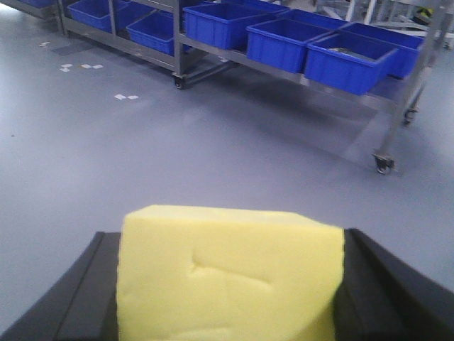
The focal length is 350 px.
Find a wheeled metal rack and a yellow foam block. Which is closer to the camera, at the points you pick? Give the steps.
Wheeled metal rack: pixel (394, 96), depth ≈ 174.2 cm
Yellow foam block: pixel (207, 273), depth ≈ 8.8 cm
Depths: 8.8 < 174.2
Closer: yellow foam block
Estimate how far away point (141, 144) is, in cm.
190.1
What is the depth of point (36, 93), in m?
2.254
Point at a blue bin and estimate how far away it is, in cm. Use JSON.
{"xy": [278, 42], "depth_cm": 180.9}
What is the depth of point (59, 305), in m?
0.081
